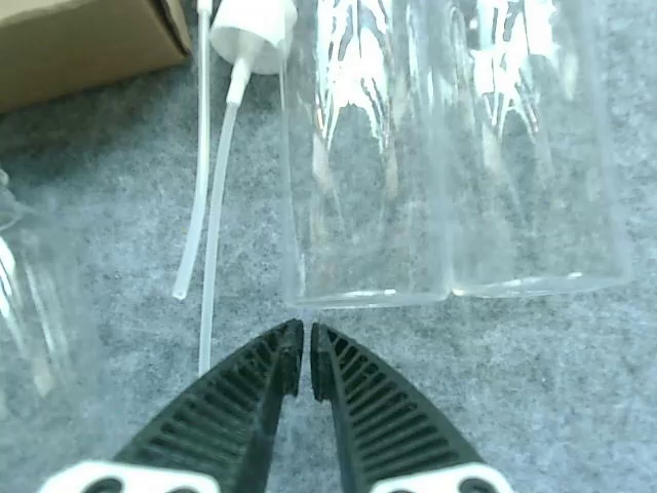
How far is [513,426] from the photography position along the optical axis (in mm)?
132

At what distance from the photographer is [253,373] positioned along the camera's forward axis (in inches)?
4.03

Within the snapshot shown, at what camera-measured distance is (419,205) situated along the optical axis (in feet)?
0.465

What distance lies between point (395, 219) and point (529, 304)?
0.047 meters

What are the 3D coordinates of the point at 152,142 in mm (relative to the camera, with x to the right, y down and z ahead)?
(-59, -33, 146)

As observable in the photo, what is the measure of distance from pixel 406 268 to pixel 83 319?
9.8 centimetres

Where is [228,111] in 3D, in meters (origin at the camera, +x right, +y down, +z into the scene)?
(-0.035, -0.043, 0.146)

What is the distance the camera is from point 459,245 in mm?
140

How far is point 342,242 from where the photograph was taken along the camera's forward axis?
0.141 metres

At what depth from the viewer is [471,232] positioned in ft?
0.460

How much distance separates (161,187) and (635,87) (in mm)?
152

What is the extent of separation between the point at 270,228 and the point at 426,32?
0.265 ft

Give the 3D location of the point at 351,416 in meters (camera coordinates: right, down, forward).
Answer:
(0.002, 0.034, 0.092)

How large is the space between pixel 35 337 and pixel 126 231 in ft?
0.133

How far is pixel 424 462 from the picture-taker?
80 mm

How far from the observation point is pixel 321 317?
0.138m

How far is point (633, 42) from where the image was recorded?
0.148 m

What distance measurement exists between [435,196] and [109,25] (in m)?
0.102
